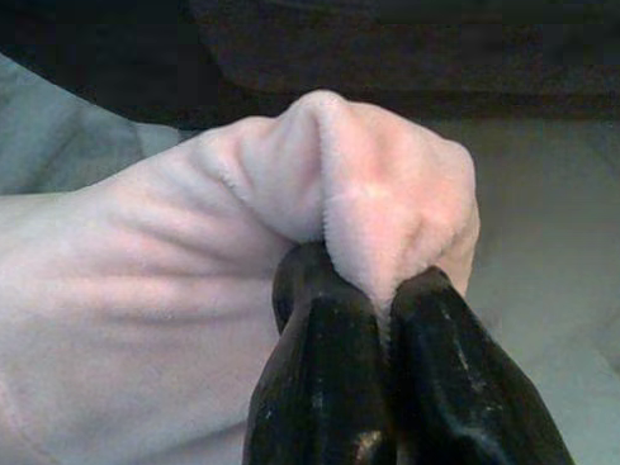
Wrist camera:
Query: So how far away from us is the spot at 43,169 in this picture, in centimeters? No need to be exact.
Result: 74 centimeters
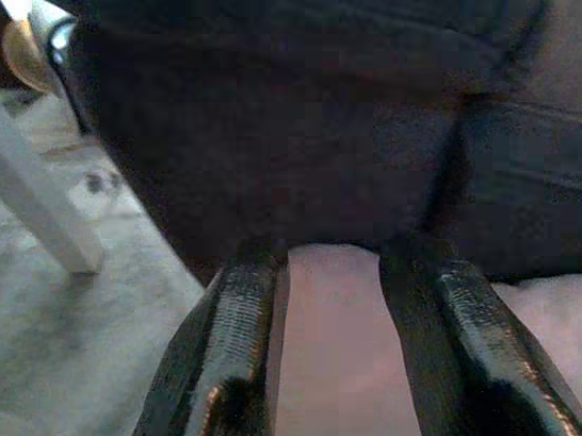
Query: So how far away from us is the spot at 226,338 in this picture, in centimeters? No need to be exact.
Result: 6 centimeters
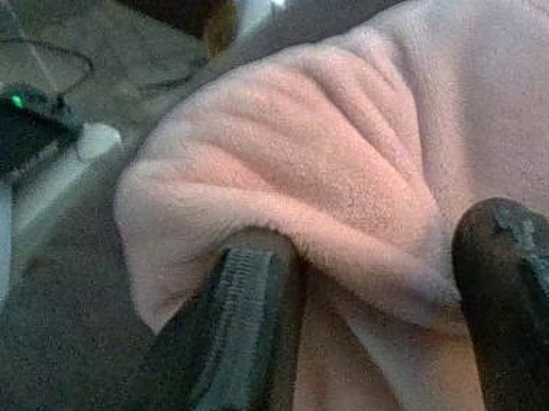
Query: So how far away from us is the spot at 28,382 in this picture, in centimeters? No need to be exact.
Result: 25 centimeters
